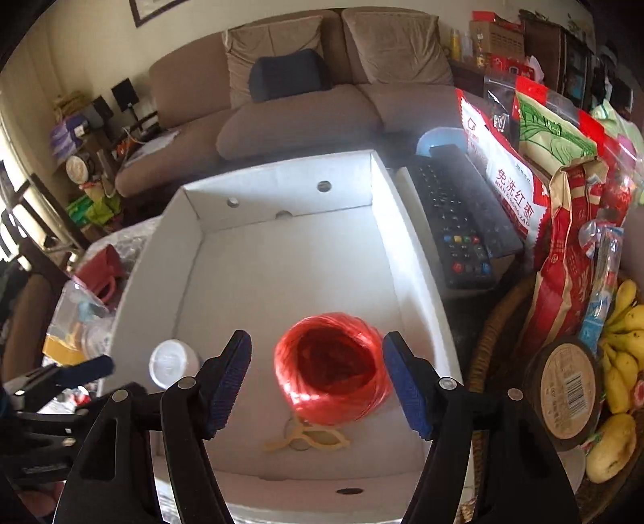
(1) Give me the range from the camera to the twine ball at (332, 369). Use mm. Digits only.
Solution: 187
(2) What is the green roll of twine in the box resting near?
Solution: The roll of twine is red, not green, and it rests near a small white object and a tan loop.
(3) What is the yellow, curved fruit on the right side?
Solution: Bananas
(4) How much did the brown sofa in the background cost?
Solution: The photo can't show what the sofa cost.
